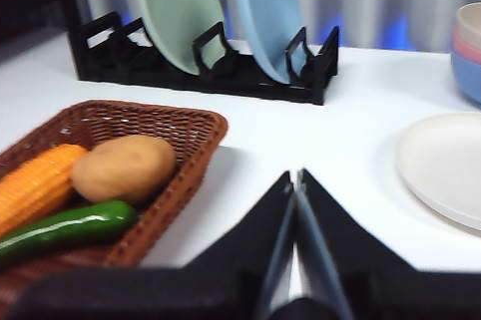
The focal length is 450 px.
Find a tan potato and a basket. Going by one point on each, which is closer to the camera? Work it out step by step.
Tan potato: at (123, 168), depth: about 39.6 cm
Basket: at (159, 124), depth: about 49.4 cm
Compare the depths: 39.6 < 49.4
Closer: tan potato
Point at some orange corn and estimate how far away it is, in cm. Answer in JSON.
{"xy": [25, 191], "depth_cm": 38.5}
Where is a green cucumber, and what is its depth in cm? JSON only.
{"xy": [55, 234], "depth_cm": 36.5}
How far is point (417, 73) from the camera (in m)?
0.722
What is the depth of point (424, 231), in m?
0.412
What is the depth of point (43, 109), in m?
0.634
